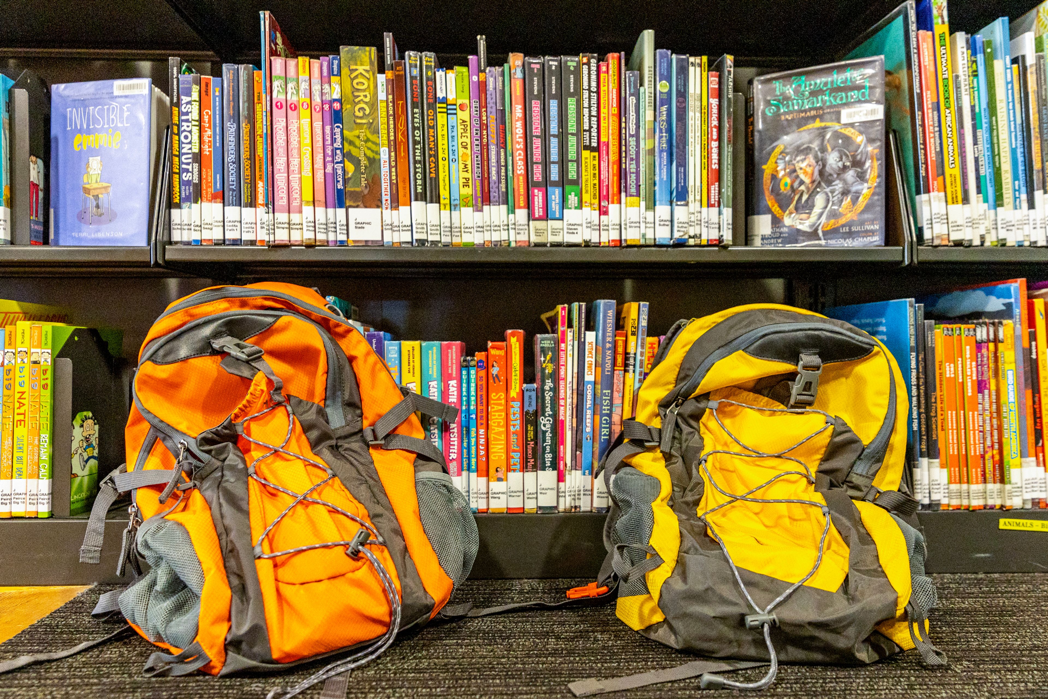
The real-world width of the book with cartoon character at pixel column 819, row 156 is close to 15.0 cm.
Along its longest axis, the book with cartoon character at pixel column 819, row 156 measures 21.2 cm.
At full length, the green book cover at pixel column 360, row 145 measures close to 22.3 cm.
